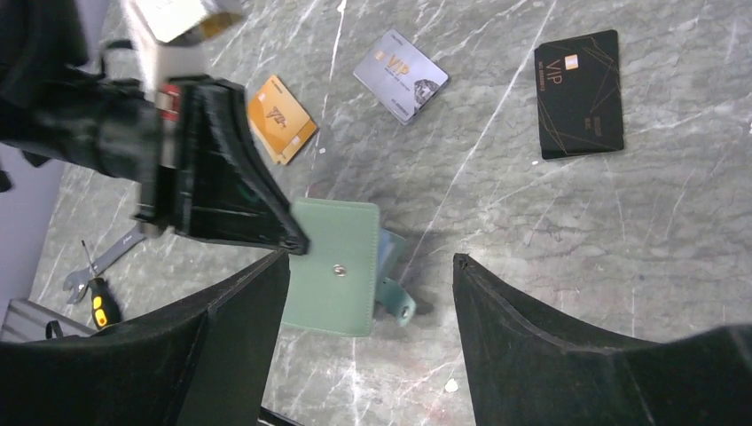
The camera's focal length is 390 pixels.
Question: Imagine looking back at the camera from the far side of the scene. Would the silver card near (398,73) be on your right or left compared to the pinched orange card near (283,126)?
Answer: left

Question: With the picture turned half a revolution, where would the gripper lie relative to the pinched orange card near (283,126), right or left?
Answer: left

